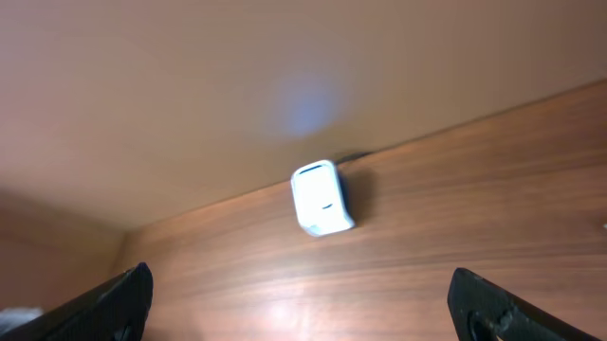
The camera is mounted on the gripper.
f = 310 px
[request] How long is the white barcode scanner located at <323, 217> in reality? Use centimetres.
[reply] 13.7 centimetres
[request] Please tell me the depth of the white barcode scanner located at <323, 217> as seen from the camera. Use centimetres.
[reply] 56.2 centimetres
